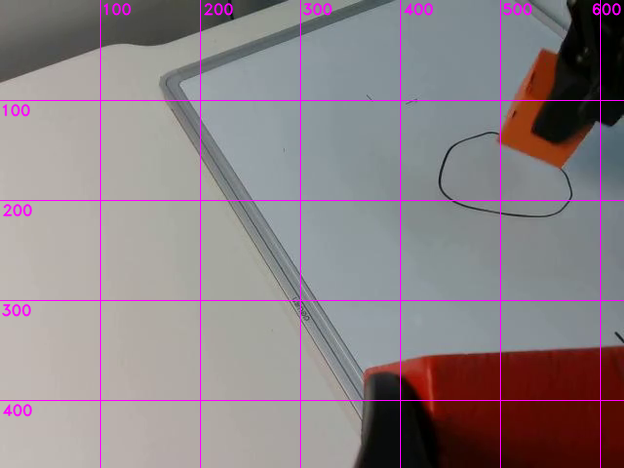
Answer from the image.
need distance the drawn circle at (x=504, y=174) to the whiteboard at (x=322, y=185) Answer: Straight line: 0.155m.
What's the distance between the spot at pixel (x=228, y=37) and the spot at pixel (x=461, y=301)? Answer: Close to 0.375m.
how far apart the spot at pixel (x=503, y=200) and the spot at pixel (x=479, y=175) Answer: Approximately 0.031m.
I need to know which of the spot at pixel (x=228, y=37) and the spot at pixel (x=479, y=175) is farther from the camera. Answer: It would be the spot at pixel (x=228, y=37).
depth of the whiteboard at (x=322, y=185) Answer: About 0.509m from the camera.
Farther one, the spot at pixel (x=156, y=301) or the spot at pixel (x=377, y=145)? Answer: The more distant is the spot at pixel (x=377, y=145).
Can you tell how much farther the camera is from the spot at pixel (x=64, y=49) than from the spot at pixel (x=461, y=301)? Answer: It's 0.214m farther away.
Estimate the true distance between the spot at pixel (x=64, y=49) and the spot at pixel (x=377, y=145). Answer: I get 0.373m.
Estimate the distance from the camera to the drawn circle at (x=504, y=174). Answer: That's 0.509m.
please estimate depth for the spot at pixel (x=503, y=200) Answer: Approximately 0.493m.
